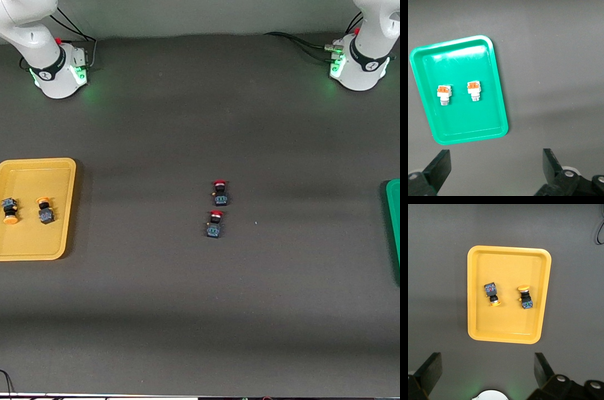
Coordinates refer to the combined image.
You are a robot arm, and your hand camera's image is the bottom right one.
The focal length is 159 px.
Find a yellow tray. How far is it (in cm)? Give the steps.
Position in the image: (507, 294)
Edge pixels: (504, 342), (510, 247)
Size in the image = sqrt((510 - 504)^2 + (342 - 247)^2) = 95 px
Real size: about 33.4 cm
Distance from the camera = focal length * real size / size in the image = 159 * 33.4 / 95 = 55.9 cm
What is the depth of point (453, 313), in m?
0.59
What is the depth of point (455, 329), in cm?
61.3
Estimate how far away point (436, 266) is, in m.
0.55
